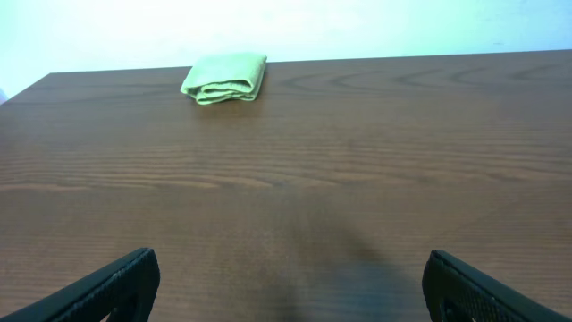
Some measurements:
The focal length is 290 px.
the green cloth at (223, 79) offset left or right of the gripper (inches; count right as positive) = -4
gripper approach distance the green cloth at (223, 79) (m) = 0.39
